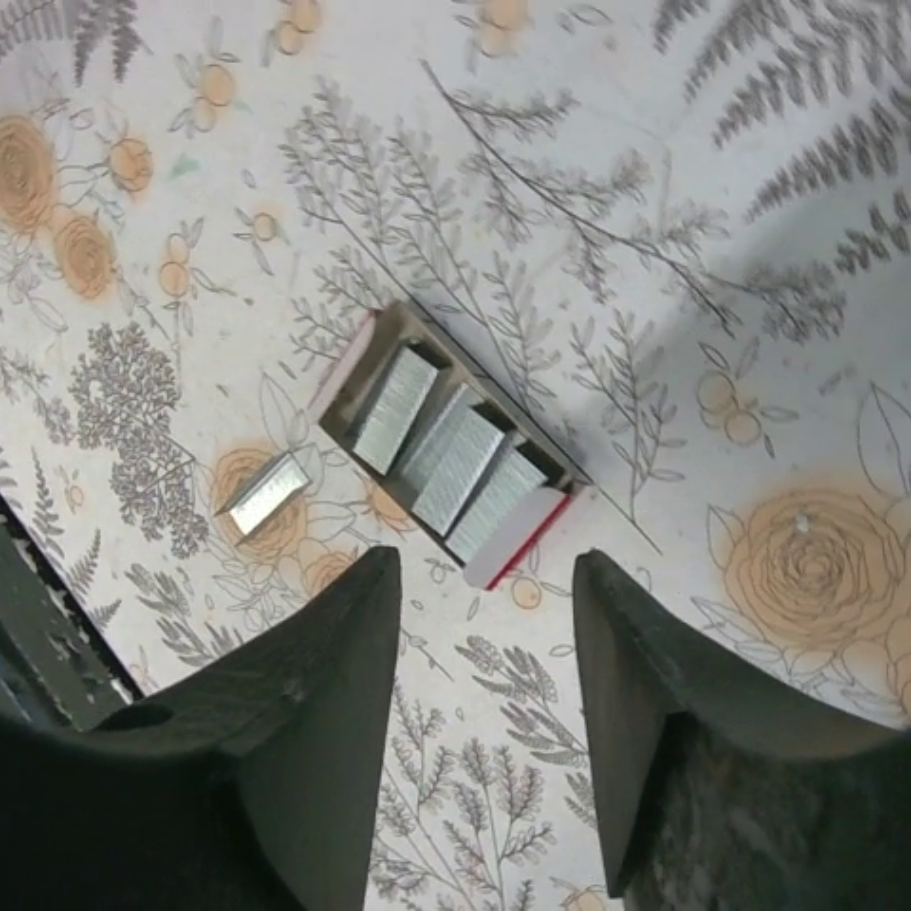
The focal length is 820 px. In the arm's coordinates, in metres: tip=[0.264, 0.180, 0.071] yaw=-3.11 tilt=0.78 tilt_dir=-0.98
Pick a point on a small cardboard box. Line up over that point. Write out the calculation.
Small cardboard box: pixel (401, 327)
Spot straight below the gripper: (615, 477)
Gap right in the image ≈ -0.059 m
Gap up in the image ≈ 0.036 m
Image right, in the arm's axes = (cos(yaw), sin(yaw)) = (cos(-3.11), sin(-3.11)) = (-1.000, -0.032)
Image up, in the arm's axes = (-sin(yaw), cos(yaw)) = (0.032, -1.000)
Move = gap right × image right + gap up × image up = -0.059 × (-1.000, -0.032) + 0.036 × (0.032, -1.000) = (0.060, -0.034) m
Target = tip + move = (0.264, 0.180) + (0.060, -0.034) = (0.324, 0.146) m
Length of the move = √(0.060² + (-0.034)²) = 0.069 m
Lined up before moving (within 0.02 m)? 0.069 ≥ 0.02, so no
